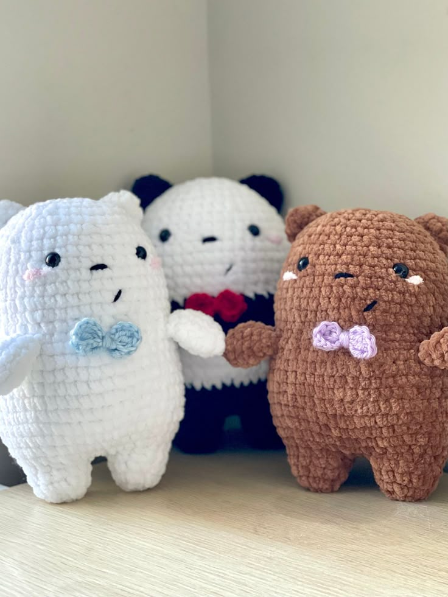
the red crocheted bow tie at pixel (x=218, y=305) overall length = 52 mm
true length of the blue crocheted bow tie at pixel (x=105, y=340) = 54 mm
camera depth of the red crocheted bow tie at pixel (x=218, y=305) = 887 mm
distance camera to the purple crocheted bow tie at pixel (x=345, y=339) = 796 mm
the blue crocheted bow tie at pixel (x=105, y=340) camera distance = 799 mm
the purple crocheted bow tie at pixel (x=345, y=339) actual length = 49 mm
